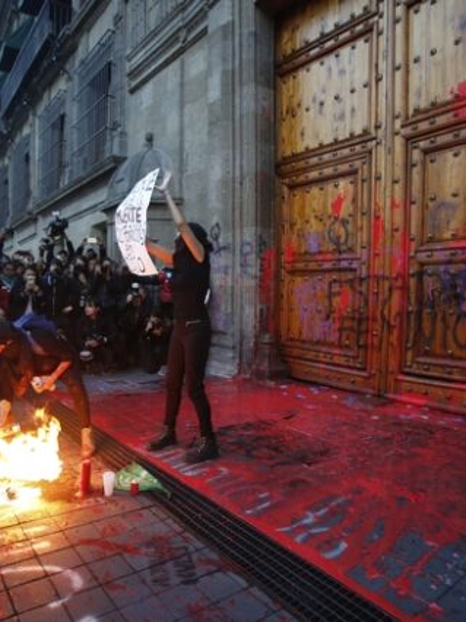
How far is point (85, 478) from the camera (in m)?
3.24
